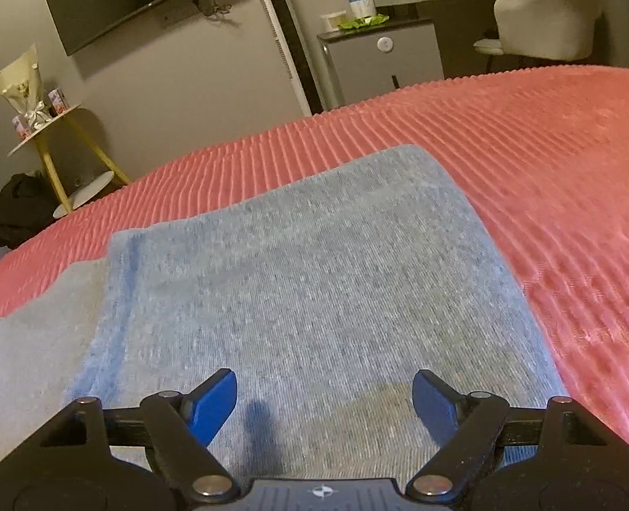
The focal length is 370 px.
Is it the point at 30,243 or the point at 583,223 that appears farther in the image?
the point at 30,243

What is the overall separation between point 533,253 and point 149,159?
200.4cm

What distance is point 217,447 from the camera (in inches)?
5.71

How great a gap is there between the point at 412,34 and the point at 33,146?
205.5 centimetres

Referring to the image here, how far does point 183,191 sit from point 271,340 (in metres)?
0.285

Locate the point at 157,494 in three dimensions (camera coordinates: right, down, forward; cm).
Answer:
(-2.7, 3.9, 4.9)

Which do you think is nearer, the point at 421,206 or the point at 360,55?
the point at 421,206

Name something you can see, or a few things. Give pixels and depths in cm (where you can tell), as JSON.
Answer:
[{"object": "pink ribbed bed", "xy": [594, 199], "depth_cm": 20.5}, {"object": "grey pants", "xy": [299, 288]}]

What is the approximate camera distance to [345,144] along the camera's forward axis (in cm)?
37.7

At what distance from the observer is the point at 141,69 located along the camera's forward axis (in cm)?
157.2

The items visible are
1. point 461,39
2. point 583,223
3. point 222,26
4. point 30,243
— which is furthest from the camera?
point 222,26

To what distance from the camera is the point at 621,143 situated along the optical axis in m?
0.250

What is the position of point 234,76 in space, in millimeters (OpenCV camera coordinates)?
(-387, -868, 1644)

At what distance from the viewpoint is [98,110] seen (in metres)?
1.654

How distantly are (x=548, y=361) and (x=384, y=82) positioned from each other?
129.3 cm

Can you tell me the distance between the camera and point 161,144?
1.799 m

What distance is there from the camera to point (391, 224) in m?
0.213

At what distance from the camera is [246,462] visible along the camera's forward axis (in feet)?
0.452
